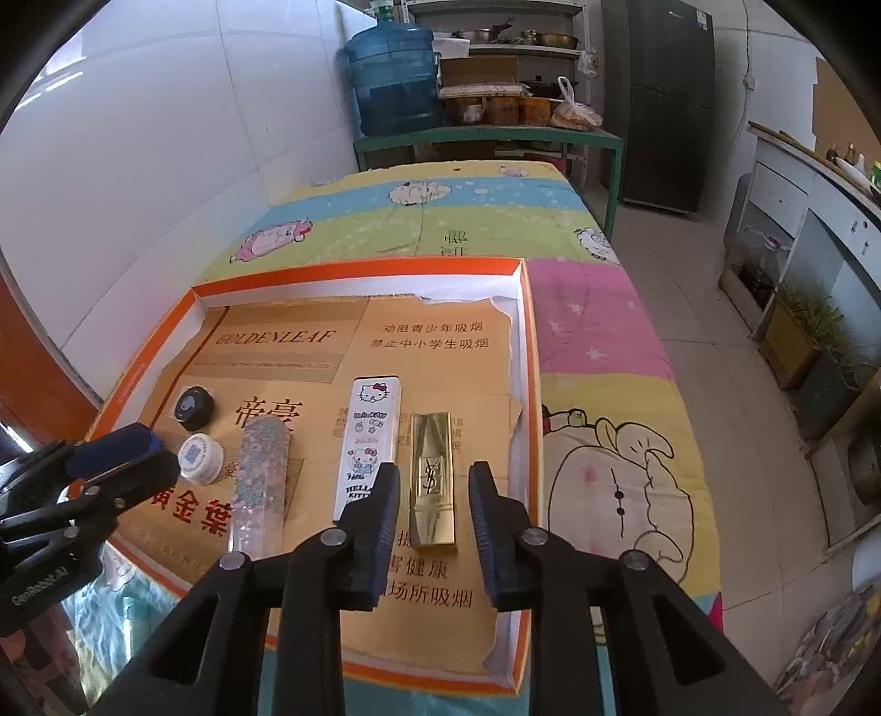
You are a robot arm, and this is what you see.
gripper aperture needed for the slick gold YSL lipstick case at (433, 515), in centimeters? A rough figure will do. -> 2
